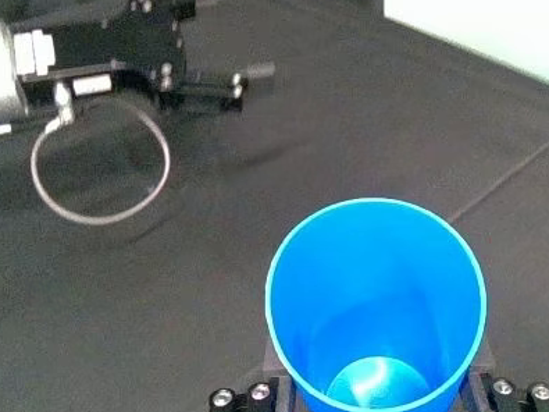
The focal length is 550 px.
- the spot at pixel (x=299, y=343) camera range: 0.181 m
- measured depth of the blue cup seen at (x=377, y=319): 0.192 m
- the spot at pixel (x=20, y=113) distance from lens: 0.342 m
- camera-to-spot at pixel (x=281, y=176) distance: 0.436 m
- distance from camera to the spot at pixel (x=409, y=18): 0.977 m
